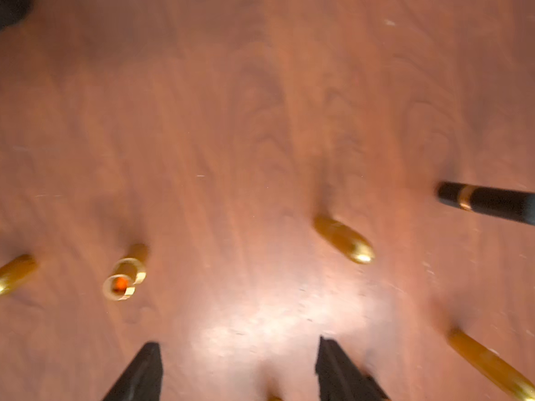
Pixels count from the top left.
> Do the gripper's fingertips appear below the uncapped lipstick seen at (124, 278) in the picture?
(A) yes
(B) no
(A) yes
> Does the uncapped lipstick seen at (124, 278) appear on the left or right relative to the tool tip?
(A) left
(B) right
(A) left
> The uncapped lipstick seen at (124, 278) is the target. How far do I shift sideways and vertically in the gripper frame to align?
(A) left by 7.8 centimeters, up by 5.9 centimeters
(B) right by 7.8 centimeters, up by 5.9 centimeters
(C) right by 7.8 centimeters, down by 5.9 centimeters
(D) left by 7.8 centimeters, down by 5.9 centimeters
(D) left by 7.8 centimeters, down by 5.9 centimeters
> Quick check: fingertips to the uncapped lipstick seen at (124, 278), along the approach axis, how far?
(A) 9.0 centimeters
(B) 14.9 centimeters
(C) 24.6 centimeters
(A) 9.0 centimeters
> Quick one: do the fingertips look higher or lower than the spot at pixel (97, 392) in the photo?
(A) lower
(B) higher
(B) higher
